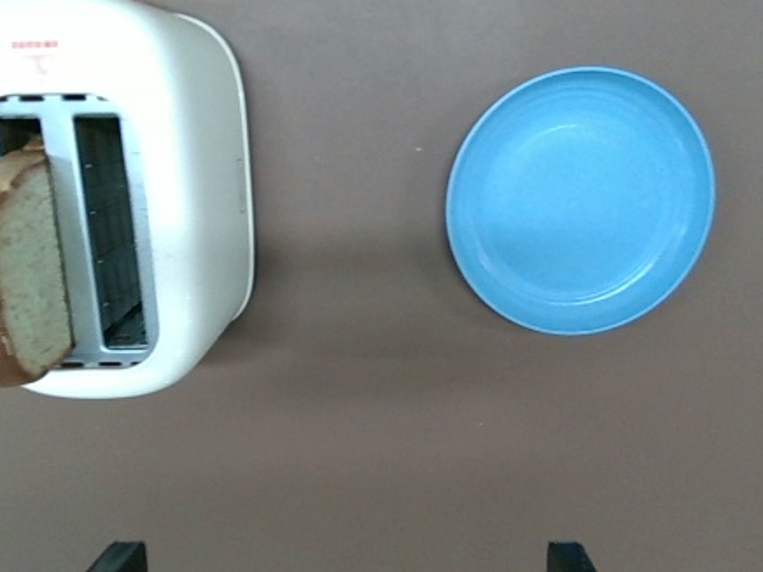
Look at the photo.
- Would you mind estimating how wide the blue plate is, in centimeters?
= 19.7
- What's the depth to the slice, in centimeters?
= 30.6
- From where this photo was taken, how far away is the blue plate, in centimeters?
= 51.7
